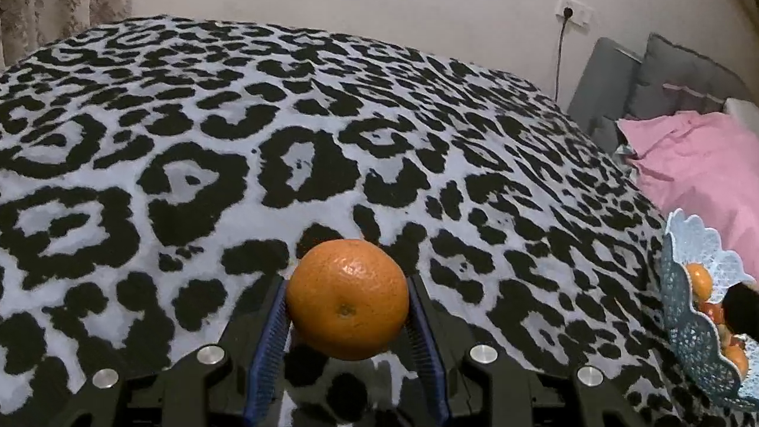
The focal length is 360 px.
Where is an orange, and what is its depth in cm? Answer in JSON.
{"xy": [345, 294], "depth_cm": 10.0}
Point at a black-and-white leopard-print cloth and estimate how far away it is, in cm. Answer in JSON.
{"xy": [119, 190], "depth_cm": 18.3}
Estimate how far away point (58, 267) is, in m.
0.137
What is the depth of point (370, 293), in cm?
10.1
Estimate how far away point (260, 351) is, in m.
0.082
